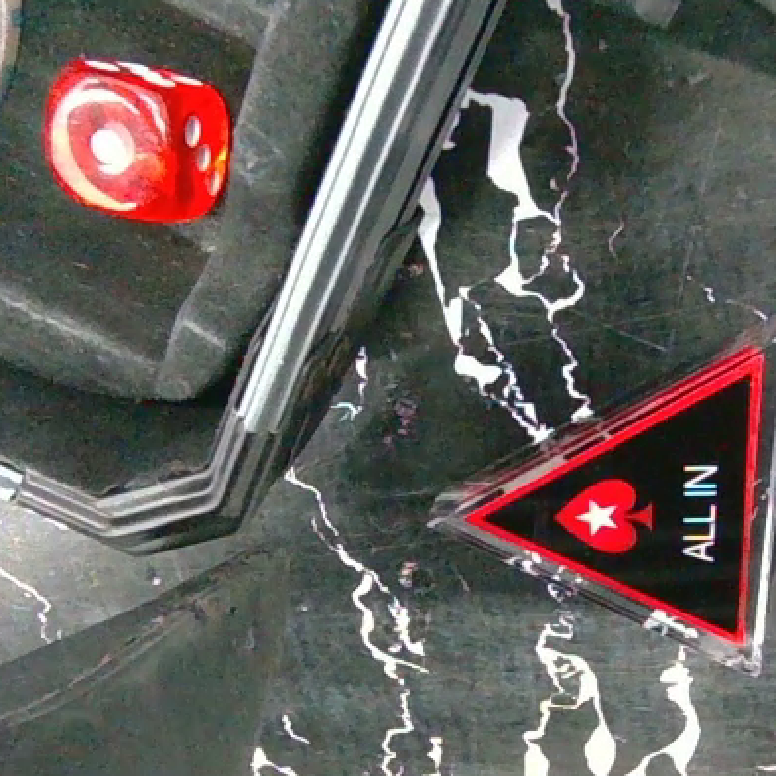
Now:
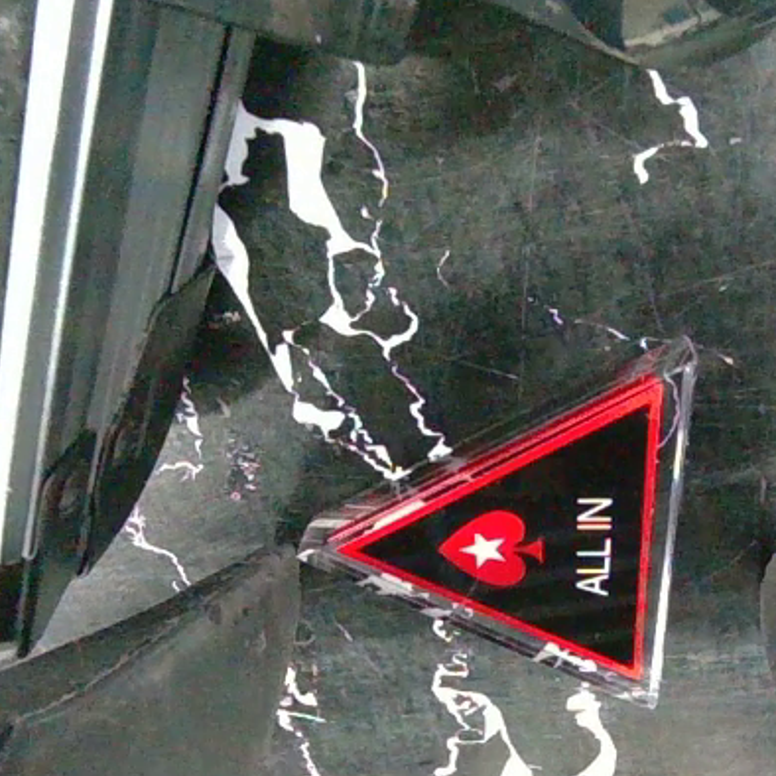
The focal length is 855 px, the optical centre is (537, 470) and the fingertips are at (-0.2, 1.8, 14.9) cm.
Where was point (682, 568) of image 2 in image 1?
out of view
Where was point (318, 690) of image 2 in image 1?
[427, 639]
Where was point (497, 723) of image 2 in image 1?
[591, 690]
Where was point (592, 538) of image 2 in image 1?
[698, 505]
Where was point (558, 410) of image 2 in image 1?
[679, 376]
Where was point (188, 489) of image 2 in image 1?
[344, 429]
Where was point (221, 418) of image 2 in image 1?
[388, 363]
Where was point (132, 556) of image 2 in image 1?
[281, 490]
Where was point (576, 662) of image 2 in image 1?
[680, 630]
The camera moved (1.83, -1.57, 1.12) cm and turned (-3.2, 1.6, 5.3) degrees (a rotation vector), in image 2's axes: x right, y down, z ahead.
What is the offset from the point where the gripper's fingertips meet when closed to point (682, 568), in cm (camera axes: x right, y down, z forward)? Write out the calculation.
In image 1: out of view, so can't triangulate
Depth: about 15.0 cm
Right of the camera = (x - centre x) * depth / focal length = (682 - 537) * 15.0 / 855 = 2.5 cm
Down from the camera = (y - centre y) * depth / focal length = (568 - 470) * 15.0 / 855 = 1.7 cm
From the fingertips = (right, down, depth) - fingertips = (2.5, 1.7, 15.0) - (-0.2, 1.8, 14.9) = (2.7, -0.1, 0.1) cm
Would the fingertips close on that exact spot? maybe
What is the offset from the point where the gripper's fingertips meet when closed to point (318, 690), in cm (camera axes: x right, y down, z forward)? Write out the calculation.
In image 1: (427, 639)
Lens distortion: small
With the camera's turn undone = (427, 639) rotated by (3.2, -1.6, -5.3) degrees = (418, 601)
Parallax in x = 418 - 318 = 100 px
Pixels from centre = 418 - 537 = -119 px
Depth = (focal length * move right - pixels from centre * move ahead) / parallax = (855 * 1.83 - (-119) * 1.12) / 100 = (1564.65 - (-133.28)) / 100 = 1697.93 / 100 = 17.0 cm
Right of the camera = (x - centre x) * depth / focal length = (318 - 537) * 17.0 / 855 = -4.4 cm
Down from the camera = (y - centre y) * depth / focal length = (690 - 470) * 17.0 / 855 = 4.4 cm
From the fingertips = (right, down, depth) - fingertips = (-4.4, 4.4, 17.0) - (-0.2, 1.8, 14.9) = (-4.2, 2.6, 2.1) cm
Would the fingertips close on that exact spot? no
